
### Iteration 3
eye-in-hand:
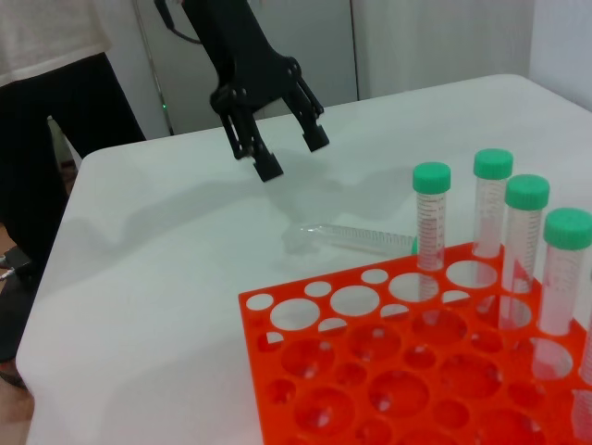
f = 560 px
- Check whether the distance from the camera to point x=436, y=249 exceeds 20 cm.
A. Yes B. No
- A
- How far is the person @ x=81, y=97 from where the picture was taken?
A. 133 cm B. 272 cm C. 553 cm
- A
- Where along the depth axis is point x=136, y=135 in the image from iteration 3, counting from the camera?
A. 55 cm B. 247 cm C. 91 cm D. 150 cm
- D
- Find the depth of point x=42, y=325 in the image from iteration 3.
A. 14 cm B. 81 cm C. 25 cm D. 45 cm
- D

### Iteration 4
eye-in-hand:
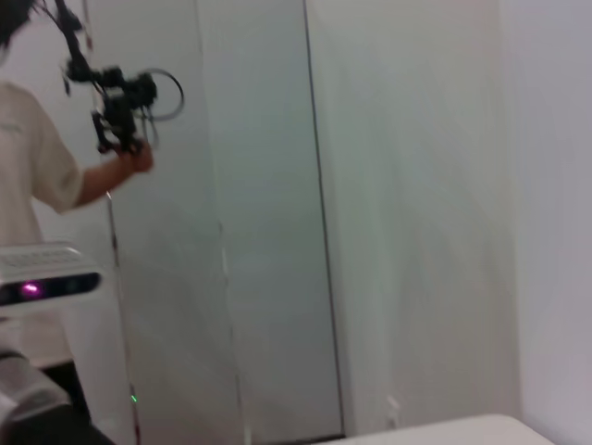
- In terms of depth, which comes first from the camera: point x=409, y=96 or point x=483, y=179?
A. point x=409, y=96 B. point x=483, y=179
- B
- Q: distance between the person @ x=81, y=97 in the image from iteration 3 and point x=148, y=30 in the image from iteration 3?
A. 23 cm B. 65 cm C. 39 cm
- B
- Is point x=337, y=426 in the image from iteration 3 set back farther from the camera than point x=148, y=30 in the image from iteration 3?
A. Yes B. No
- B
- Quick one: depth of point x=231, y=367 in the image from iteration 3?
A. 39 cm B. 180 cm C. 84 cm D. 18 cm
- A
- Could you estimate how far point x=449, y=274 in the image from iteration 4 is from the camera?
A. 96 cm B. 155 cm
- A
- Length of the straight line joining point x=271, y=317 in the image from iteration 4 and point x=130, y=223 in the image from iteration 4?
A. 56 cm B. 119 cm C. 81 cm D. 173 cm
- A
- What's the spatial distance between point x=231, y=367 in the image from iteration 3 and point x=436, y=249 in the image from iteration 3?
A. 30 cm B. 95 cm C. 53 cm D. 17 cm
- D
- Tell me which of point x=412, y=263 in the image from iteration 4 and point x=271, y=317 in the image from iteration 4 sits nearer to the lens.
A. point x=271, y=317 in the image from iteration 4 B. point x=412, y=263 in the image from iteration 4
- B
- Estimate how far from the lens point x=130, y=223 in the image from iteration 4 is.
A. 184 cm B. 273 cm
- A
